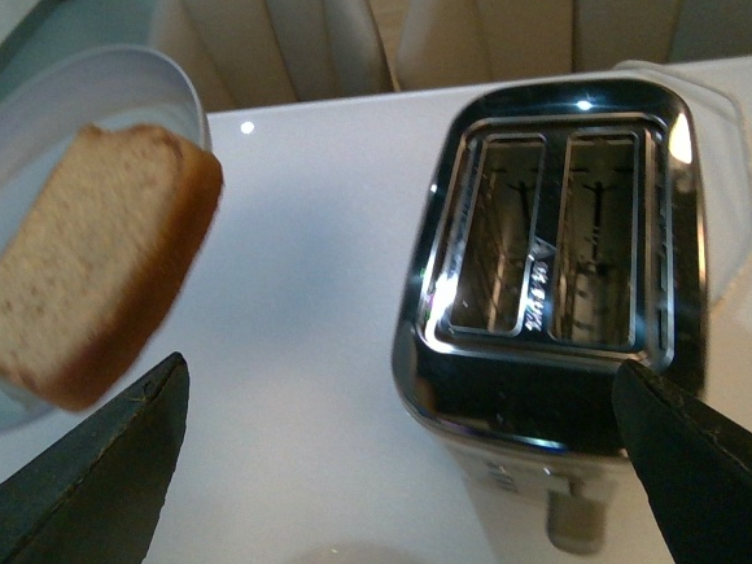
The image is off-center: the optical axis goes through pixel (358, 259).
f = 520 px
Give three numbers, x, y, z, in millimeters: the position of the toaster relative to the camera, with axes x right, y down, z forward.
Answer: (109, 4, 280)
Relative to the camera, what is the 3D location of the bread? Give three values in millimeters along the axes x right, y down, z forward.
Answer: (-94, 8, 177)
